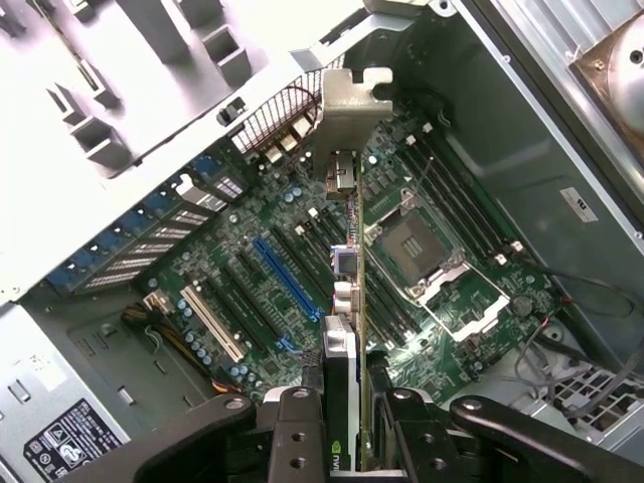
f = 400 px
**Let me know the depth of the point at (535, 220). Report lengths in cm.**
The camera is 35.2cm from the point at (535, 220).

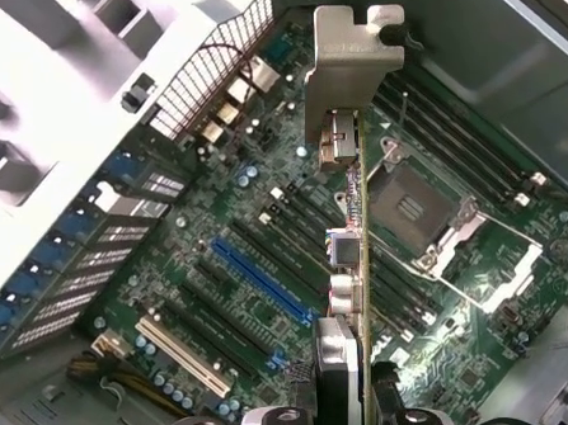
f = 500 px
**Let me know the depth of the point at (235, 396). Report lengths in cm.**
The camera is 38.1cm from the point at (235, 396).

